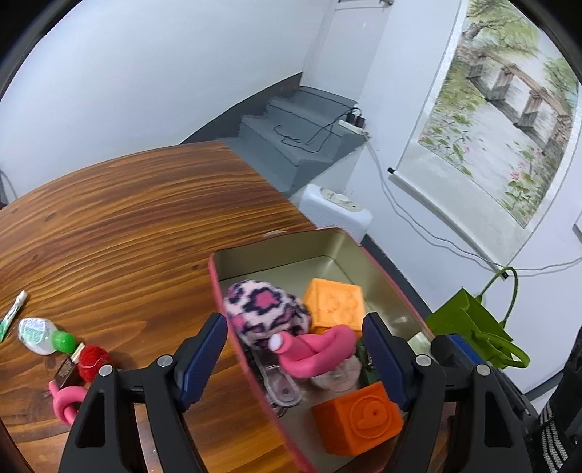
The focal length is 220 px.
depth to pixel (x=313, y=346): 15.1 cm
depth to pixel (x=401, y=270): 116.6 cm
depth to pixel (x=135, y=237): 26.5 cm
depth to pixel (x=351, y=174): 131.3 cm
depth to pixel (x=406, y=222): 107.4 cm
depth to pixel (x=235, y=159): 50.6 cm
